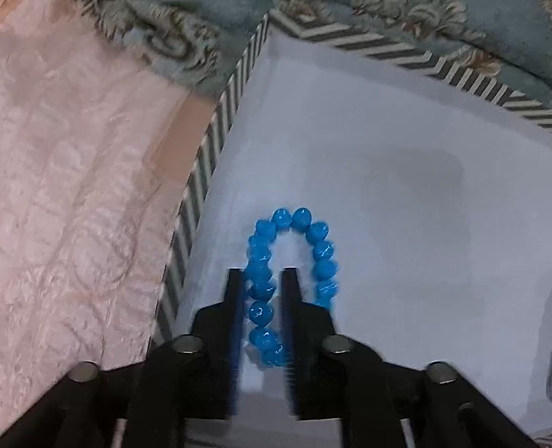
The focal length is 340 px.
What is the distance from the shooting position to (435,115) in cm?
20.1

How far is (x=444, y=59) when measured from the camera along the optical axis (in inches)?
7.18

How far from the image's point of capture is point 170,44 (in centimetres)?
19.3

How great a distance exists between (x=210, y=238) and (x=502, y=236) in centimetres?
17.0

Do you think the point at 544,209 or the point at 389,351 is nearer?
the point at 389,351

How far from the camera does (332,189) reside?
0.170m

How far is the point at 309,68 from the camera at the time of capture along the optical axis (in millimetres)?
197

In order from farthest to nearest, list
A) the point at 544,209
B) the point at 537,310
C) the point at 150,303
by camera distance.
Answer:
1. the point at 544,209
2. the point at 537,310
3. the point at 150,303

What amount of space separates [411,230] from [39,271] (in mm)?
190

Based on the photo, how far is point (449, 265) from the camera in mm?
163

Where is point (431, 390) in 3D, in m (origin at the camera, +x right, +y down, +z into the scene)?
(0.036, 0.039, 0.066)

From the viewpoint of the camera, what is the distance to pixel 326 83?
0.195 meters

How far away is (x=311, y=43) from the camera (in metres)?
0.193

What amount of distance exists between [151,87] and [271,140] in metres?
0.088

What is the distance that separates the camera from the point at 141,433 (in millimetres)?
52

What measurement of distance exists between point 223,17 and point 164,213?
0.478ft

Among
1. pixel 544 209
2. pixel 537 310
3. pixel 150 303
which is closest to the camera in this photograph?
pixel 150 303

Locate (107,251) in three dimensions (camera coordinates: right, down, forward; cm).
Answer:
(-7.6, 1.4, 14.0)

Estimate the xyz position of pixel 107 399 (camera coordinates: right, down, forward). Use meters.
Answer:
(-0.039, 0.043, 0.066)

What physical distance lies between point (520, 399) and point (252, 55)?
0.250 metres

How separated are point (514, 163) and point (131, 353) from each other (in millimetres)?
262

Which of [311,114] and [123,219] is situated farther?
[311,114]

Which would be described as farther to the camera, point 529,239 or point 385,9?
point 385,9
